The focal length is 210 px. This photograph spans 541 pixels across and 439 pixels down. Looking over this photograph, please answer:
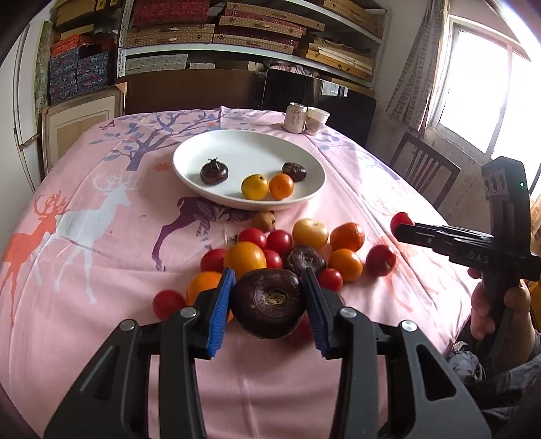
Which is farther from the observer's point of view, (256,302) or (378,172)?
(378,172)

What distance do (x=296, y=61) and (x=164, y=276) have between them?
4.985 feet

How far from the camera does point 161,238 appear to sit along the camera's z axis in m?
0.220

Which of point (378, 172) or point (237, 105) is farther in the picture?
point (237, 105)

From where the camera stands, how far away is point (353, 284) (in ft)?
0.717

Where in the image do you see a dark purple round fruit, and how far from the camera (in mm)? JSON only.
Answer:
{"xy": [269, 302], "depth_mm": 100}

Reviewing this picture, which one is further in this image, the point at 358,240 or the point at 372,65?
the point at 372,65

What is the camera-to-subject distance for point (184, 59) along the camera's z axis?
90.6cm

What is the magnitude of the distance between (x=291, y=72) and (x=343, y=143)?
972 mm

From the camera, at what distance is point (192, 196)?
0.284 metres

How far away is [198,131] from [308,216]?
1.269ft

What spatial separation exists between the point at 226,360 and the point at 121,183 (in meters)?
0.303

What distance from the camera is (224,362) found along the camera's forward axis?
0.136 metres

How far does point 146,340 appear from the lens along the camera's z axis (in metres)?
0.061

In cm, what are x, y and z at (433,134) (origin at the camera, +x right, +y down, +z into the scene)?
(123.6, -65.8, 107.0)

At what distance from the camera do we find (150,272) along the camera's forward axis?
185mm

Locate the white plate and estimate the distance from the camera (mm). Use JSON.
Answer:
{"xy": [237, 149], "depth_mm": 406}

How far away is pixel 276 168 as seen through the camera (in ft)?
1.253

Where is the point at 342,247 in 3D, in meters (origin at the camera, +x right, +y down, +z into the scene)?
(0.088, 0.029, 0.233)

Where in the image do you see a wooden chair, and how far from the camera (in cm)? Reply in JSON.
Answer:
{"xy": [423, 169], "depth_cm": 79.6}
